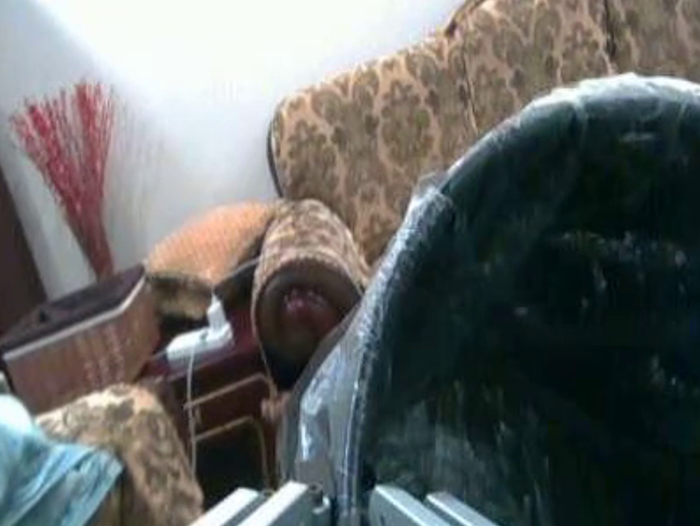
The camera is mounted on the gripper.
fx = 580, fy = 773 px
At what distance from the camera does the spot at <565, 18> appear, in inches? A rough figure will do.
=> 85 in
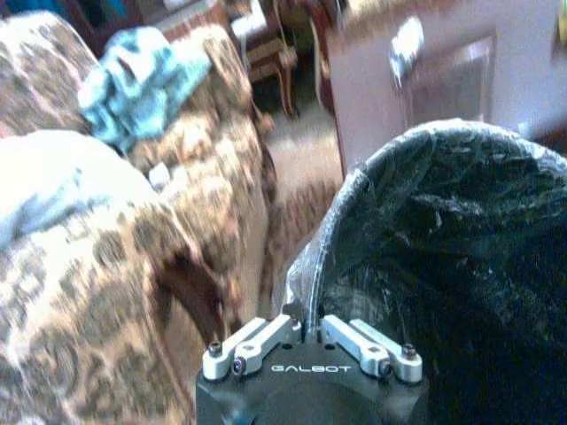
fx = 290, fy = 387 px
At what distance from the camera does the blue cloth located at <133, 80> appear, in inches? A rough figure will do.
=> 41 in
